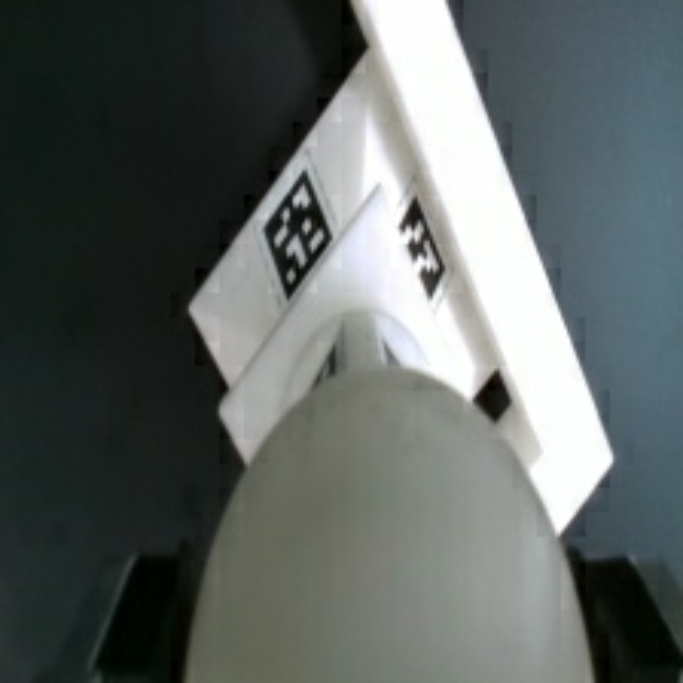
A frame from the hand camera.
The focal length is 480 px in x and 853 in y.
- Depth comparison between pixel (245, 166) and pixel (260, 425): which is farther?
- Seen from the camera, of pixel (245, 166) and pixel (260, 425) the further one is pixel (245, 166).
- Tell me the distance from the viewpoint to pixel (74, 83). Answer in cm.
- Pixel (74, 83) appears at a camera distance of 17.6 cm.
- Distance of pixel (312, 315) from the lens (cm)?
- The estimated depth of pixel (312, 315) from the camera is 12.9 cm.
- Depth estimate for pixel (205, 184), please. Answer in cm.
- The distance from the camera to pixel (205, 184) comes out to 18.4 cm.
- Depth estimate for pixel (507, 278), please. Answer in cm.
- In camera coordinates, pixel (507, 278) has a depth of 16.3 cm.
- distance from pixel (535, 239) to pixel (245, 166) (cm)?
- The distance from pixel (535, 239) to pixel (245, 166) is 11.6 cm.
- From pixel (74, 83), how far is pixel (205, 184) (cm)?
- As the crow flies, pixel (74, 83) to pixel (205, 184) is 5.0 cm.
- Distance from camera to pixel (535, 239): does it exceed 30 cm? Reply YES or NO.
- NO
